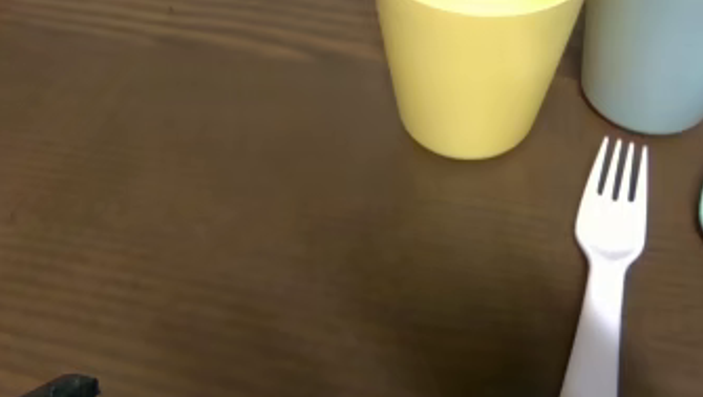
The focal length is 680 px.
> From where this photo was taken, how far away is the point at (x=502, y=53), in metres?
0.216 m
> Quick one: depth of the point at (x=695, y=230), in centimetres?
24.7 cm
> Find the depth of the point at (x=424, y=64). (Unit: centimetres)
23.1 cm
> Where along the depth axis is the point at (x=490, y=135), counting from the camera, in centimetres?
25.8 cm
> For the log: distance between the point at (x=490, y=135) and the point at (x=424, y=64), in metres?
0.044 m
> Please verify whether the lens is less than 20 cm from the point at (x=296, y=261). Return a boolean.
false
